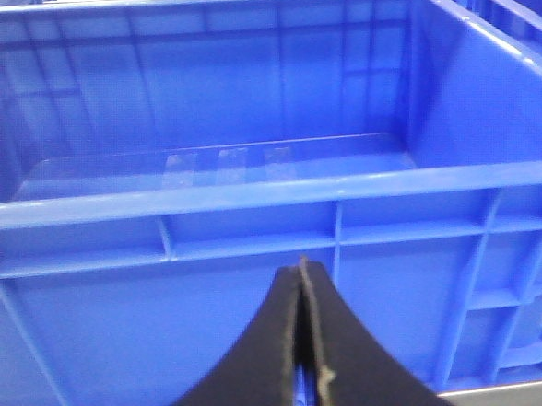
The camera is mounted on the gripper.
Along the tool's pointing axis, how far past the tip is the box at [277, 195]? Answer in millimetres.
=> 60
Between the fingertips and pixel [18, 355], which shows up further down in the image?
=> pixel [18, 355]
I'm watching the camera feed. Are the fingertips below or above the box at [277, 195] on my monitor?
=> below
